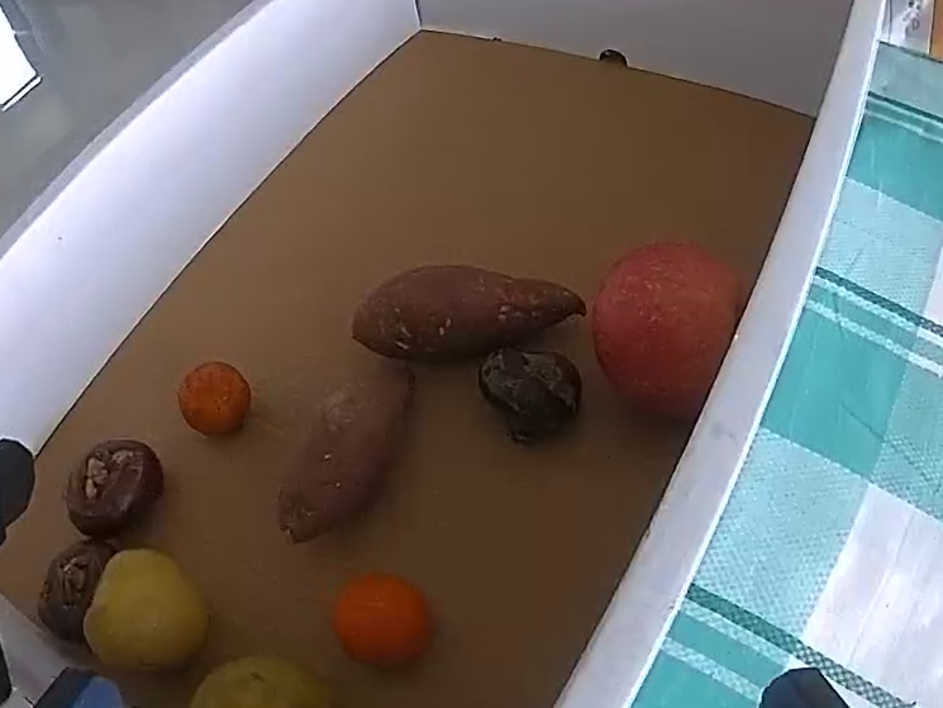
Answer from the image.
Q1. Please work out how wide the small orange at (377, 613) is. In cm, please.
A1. 3.5 cm

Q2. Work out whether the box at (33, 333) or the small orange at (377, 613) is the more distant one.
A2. The box

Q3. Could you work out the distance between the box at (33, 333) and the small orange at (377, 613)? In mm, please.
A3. 208 mm

